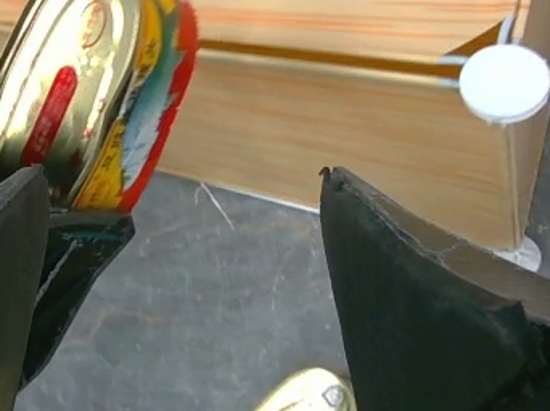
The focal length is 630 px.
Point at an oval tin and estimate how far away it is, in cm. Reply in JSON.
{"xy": [95, 66], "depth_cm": 24.8}
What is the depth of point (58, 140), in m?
0.254
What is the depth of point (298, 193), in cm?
57.6
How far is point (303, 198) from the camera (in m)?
0.588
